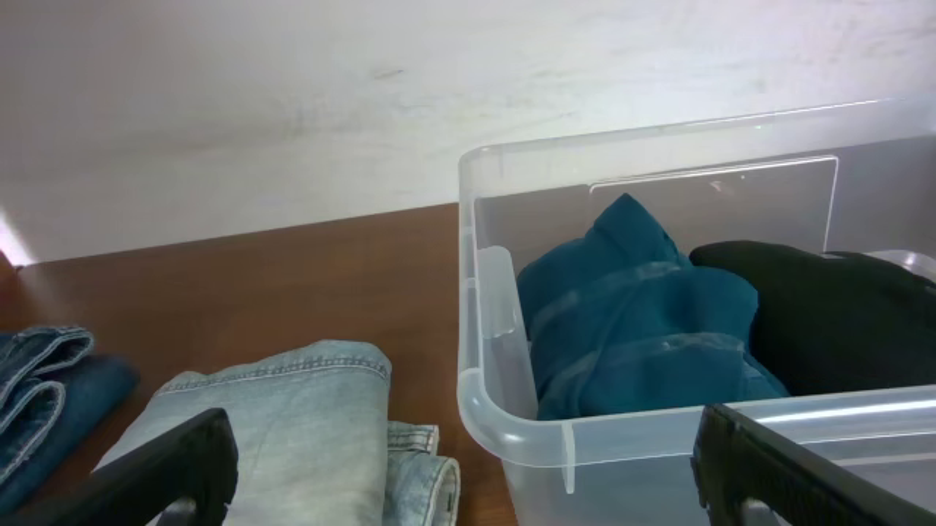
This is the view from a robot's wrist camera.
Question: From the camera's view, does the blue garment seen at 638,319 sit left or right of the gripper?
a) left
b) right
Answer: b

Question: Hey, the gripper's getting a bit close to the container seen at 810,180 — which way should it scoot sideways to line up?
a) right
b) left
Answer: a

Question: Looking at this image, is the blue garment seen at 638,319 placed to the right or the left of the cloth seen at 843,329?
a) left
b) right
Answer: a

